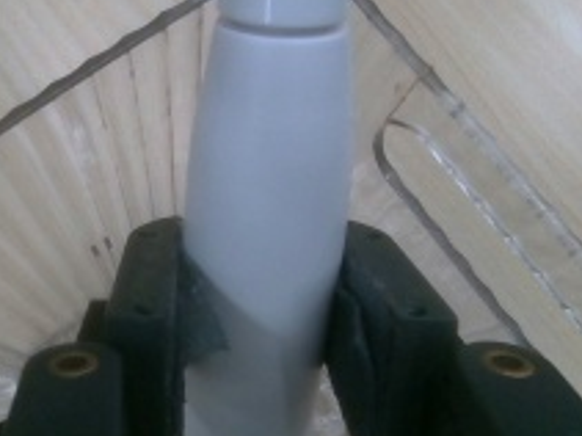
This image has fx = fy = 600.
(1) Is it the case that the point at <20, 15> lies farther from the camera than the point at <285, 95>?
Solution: Yes
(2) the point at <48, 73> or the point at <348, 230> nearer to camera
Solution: The point at <348, 230>
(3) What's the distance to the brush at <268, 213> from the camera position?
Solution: 80 mm
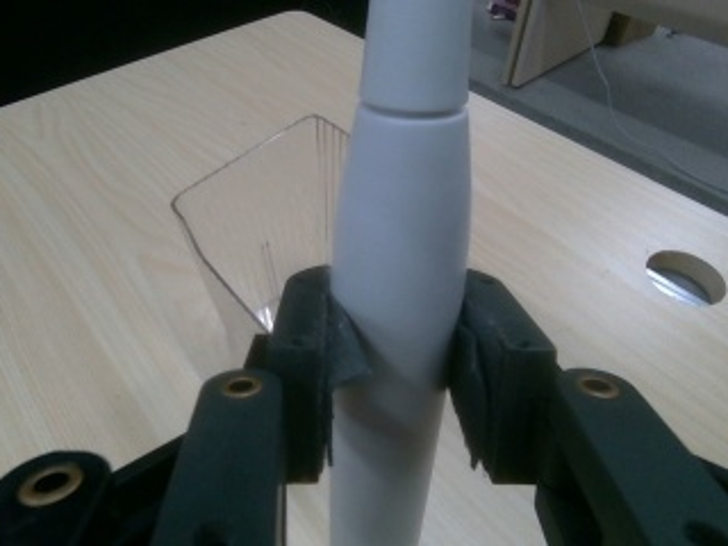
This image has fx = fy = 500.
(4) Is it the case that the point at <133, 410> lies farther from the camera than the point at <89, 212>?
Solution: No
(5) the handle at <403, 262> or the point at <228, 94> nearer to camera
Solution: The handle at <403, 262>
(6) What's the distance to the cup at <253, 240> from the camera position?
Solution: 282 mm
